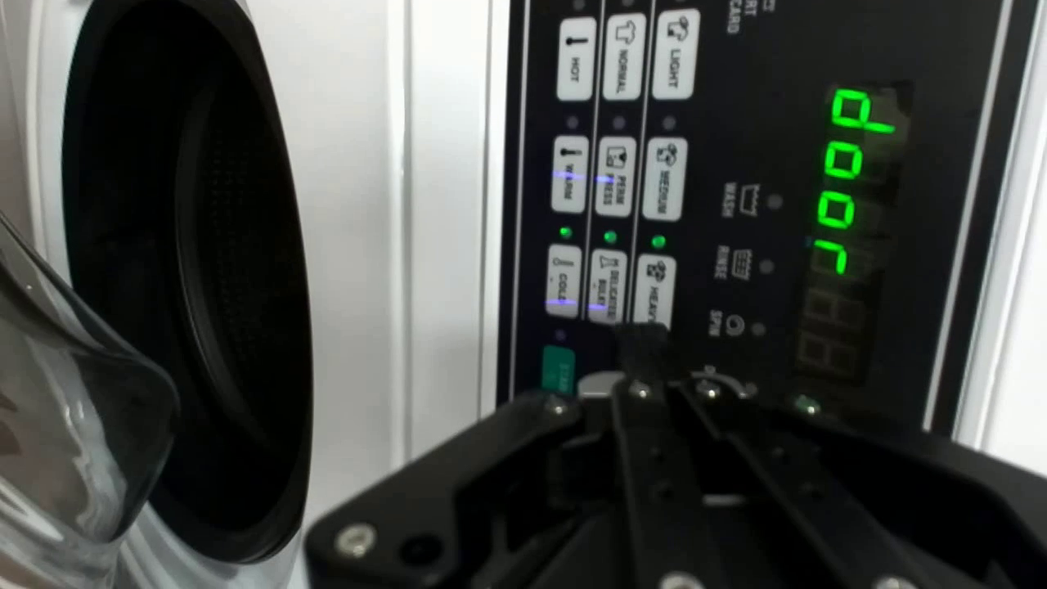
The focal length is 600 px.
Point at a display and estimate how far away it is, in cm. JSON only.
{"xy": [867, 111], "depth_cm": 15.7}
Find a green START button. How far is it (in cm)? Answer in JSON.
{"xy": [558, 357], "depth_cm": 21.6}
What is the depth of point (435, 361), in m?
0.250
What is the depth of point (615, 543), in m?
0.085
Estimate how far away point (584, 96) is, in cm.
19.8
